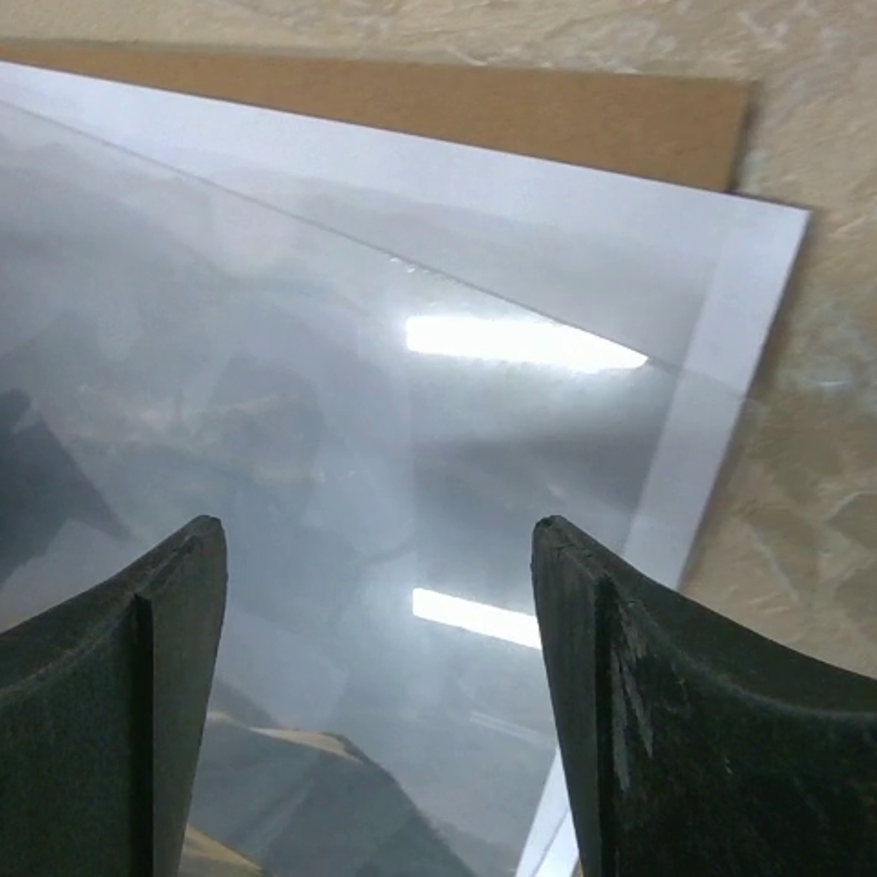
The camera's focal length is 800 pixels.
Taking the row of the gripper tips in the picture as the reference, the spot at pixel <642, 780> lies below it.
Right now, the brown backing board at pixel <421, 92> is 95 millimeters from the gripper tips.
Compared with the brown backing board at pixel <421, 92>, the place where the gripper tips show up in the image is lower.
